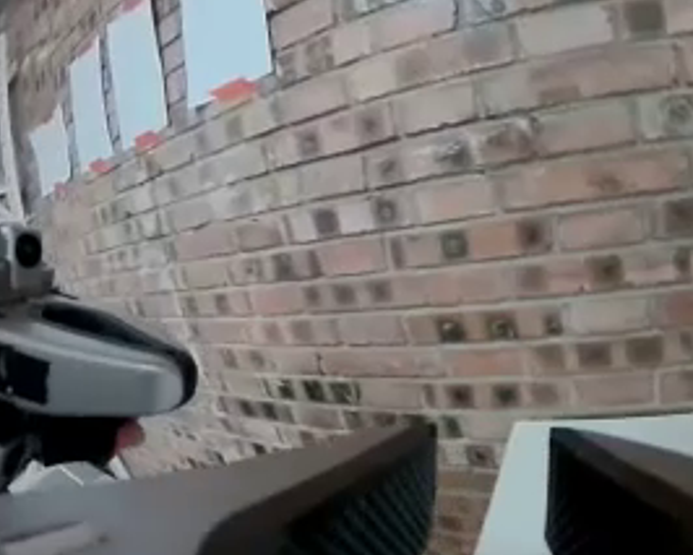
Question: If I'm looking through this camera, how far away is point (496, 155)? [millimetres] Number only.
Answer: 446

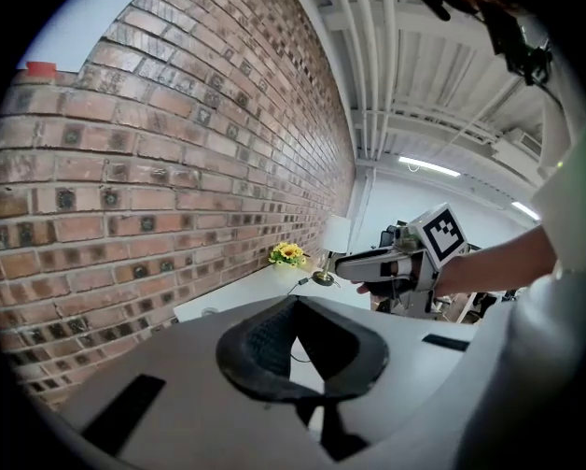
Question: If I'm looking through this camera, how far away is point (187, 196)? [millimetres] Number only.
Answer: 331

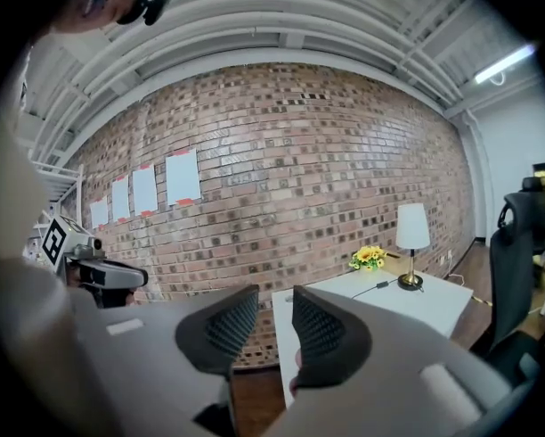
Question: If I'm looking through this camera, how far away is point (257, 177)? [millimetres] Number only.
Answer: 698

